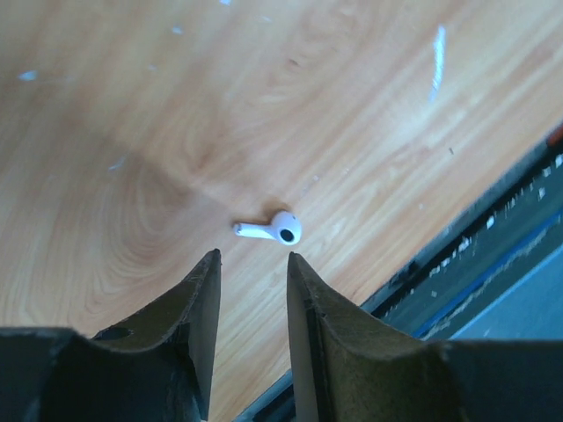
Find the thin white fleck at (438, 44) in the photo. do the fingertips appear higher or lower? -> Lower
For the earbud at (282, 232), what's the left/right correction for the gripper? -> 1.3 centimeters right
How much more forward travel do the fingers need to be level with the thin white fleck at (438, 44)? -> About 7.9 centimeters
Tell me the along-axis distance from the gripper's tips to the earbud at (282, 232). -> About 2.8 centimeters
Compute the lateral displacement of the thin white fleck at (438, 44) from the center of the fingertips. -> 7.9 centimeters right
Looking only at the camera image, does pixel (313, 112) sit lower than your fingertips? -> No
